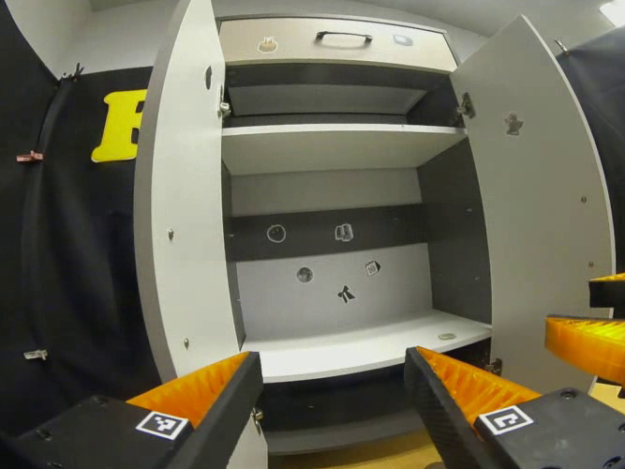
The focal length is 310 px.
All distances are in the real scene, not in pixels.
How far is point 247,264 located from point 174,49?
0.57 meters

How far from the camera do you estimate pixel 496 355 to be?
45.9 cm

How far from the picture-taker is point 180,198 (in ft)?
0.82

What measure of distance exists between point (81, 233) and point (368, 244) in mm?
923

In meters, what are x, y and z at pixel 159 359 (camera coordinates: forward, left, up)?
(0.175, 0.108, -0.102)

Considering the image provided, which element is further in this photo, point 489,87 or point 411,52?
point 411,52

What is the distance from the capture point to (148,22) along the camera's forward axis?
992 mm

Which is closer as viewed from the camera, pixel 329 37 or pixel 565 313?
pixel 565 313

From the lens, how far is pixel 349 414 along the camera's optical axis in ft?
1.76

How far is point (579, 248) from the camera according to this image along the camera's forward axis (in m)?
0.29

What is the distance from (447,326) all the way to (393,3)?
7.507 ft

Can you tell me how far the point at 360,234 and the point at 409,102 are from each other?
0.42 m

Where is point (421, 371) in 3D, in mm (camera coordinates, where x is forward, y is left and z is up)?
(119, -49, -73)

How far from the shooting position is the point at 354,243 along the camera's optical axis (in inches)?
28.56

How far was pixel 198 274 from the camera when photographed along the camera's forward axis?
0.29 meters

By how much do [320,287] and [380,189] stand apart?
0.32 metres

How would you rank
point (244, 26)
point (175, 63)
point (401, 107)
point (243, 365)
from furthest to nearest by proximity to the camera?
point (401, 107) → point (244, 26) → point (175, 63) → point (243, 365)

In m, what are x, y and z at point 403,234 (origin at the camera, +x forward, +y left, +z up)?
(0.737, -0.231, -0.004)

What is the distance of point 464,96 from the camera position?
501 millimetres

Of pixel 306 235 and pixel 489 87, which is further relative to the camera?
pixel 306 235

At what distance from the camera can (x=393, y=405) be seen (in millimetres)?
544

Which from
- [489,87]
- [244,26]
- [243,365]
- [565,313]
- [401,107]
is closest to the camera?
[243,365]

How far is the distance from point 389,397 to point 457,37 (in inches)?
94.96
